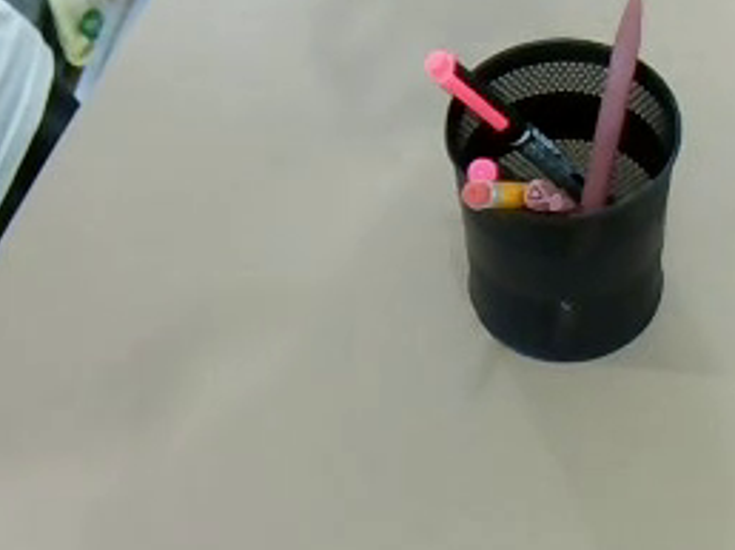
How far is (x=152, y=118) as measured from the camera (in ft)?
1.752

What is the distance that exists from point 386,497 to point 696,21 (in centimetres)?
29.5

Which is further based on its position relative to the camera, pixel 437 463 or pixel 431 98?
pixel 431 98

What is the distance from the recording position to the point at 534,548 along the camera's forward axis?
374 mm

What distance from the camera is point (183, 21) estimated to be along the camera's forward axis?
573 mm

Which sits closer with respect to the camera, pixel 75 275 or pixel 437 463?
pixel 437 463

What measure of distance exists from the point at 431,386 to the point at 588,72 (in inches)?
5.53

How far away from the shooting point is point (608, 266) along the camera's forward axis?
36.3 centimetres

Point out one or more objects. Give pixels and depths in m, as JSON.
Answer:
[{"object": "pinkish-red pencil", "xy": [616, 98], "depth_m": 0.328}]

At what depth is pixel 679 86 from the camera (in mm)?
486

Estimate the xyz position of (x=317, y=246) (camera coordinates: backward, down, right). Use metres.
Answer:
(-0.468, -0.013, -0.023)

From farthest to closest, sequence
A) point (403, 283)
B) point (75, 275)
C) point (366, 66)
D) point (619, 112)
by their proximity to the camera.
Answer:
point (366, 66), point (75, 275), point (403, 283), point (619, 112)

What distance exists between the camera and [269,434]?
0.420 meters

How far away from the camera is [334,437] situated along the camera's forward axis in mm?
415

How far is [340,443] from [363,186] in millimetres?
130

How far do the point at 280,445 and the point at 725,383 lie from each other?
0.183m

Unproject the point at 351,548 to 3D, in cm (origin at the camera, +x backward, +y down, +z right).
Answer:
(-38.7, 10.5, -0.6)

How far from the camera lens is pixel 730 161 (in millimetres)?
456
